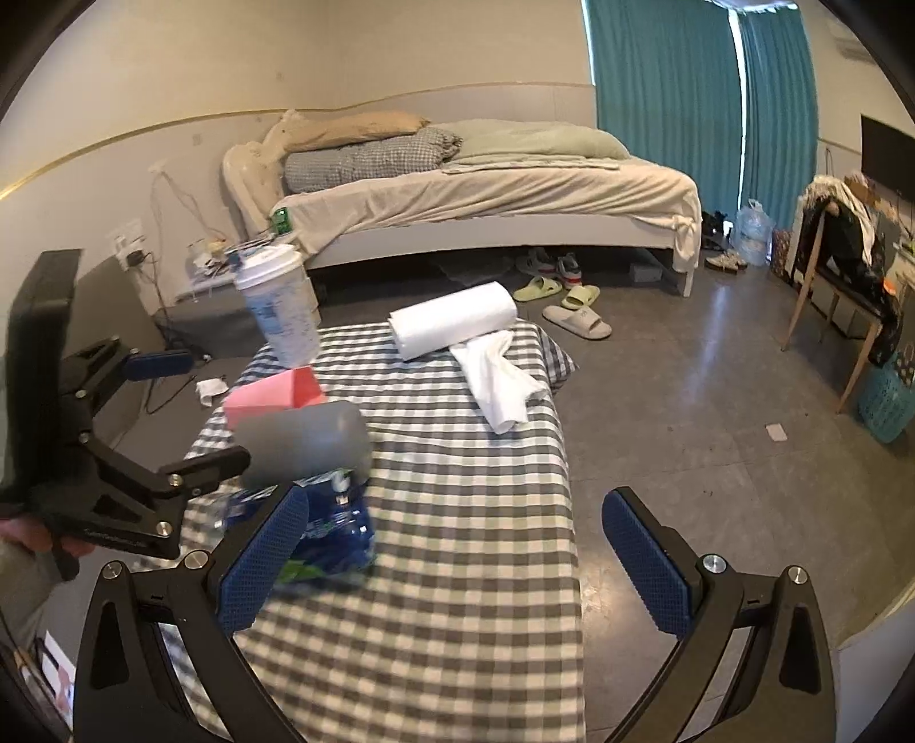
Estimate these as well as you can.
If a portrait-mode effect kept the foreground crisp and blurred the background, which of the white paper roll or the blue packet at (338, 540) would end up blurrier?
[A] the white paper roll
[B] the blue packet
[A]
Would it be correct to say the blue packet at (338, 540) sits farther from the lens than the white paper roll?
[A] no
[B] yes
[A]
